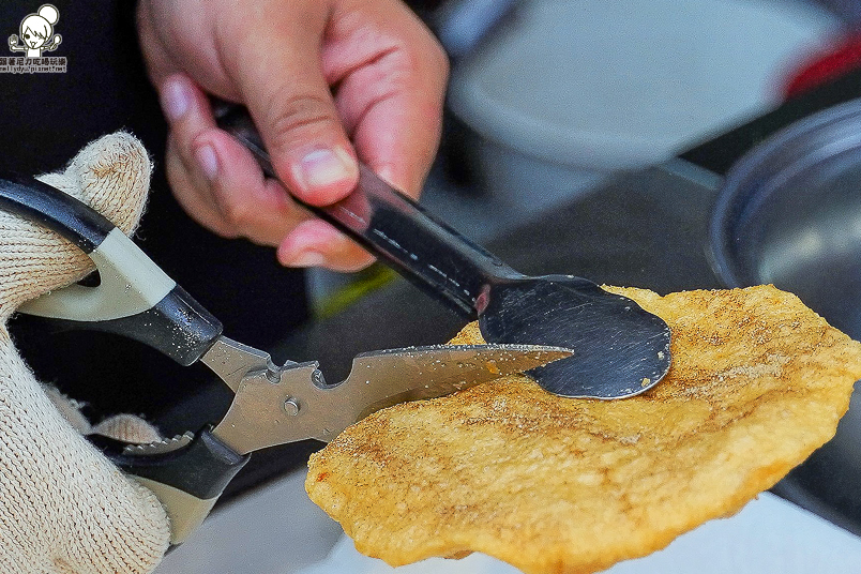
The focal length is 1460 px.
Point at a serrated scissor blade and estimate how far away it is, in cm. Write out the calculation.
Location: (360, 389)
Edge pixels: (212, 431), (569, 350)
Apparent span = sqrt((569 - 212)^2 + (431 - 350)^2) = 366 px
True span: about 11.0 cm
Depth = focal length * true span / apparent span = 1460 * 11.0 / 366 = 43.9 cm
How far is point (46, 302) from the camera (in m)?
0.464
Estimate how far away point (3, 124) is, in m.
0.568
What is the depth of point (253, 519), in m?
0.583
